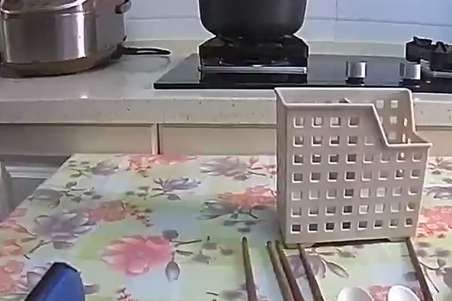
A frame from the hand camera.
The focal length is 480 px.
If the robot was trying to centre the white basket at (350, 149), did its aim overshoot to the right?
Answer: no
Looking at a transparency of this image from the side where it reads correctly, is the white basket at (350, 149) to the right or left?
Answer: right
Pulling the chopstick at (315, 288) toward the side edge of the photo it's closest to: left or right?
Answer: right
